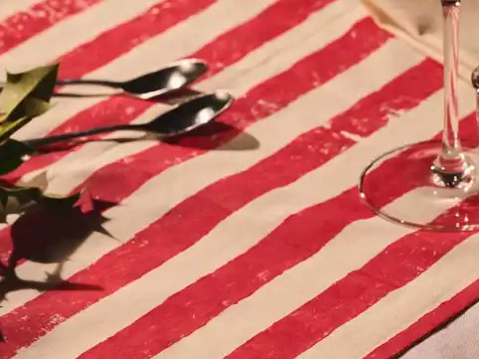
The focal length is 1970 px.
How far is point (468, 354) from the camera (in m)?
0.825
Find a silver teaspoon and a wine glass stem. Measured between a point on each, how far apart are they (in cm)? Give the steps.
Silver teaspoon: at (130, 87), depth ≈ 100.4 cm
Wine glass stem: at (451, 146), depth ≈ 91.9 cm
Gap in the image plane ≈ 15.3 cm
Depth gap = 100.4 - 91.9 = 8.5 cm
Distance = sqrt(gap in the image plane^2 + depth gap^2) = sqrt(15.3^2 + 8.5^2) = 17.5 cm
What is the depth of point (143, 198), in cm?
93.1
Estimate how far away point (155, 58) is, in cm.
103.7
